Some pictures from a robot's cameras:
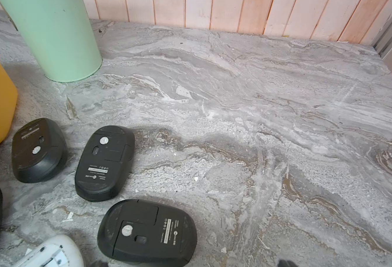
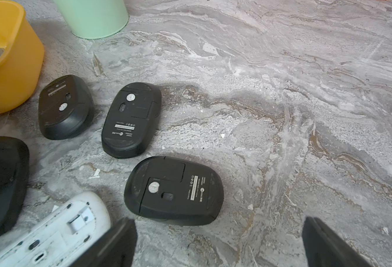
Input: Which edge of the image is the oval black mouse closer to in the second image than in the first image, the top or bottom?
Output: top
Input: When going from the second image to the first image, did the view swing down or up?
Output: up
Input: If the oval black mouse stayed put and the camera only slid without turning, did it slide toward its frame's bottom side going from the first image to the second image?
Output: yes
